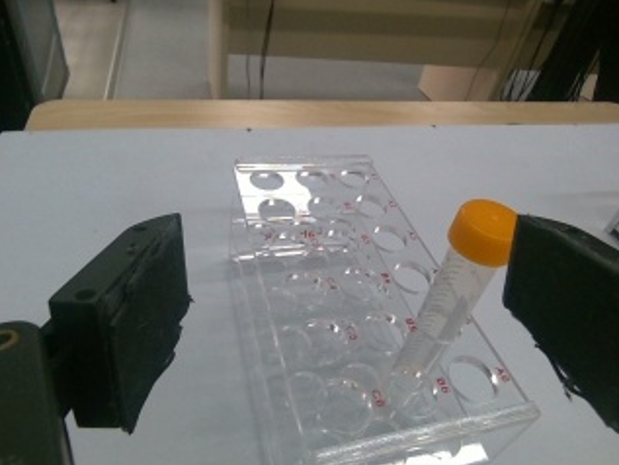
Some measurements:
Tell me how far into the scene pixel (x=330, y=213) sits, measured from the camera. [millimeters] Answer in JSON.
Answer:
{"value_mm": 206}
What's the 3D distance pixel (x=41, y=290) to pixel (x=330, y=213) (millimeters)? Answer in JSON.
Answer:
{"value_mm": 166}
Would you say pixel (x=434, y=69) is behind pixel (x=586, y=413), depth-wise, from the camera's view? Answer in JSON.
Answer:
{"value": true}
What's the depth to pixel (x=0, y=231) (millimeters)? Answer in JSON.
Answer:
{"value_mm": 258}
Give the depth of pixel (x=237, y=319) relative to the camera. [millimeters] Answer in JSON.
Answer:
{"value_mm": 236}
